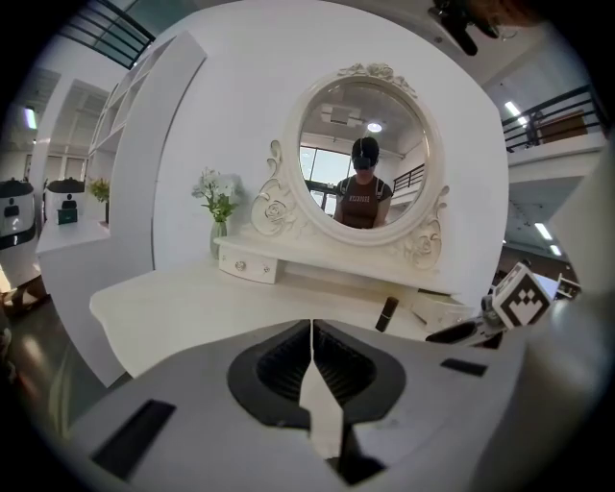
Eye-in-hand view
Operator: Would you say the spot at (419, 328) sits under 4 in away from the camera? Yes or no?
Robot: No
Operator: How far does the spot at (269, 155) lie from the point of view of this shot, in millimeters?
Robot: Around 398 mm.
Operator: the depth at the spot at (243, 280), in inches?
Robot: Around 13.5 in.
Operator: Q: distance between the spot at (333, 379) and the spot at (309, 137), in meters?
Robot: Approximately 0.563 m.
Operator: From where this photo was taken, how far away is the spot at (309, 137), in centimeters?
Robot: It's roughly 41.4 cm from the lens.
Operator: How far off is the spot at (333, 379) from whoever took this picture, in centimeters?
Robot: Looks like 7.5 cm.
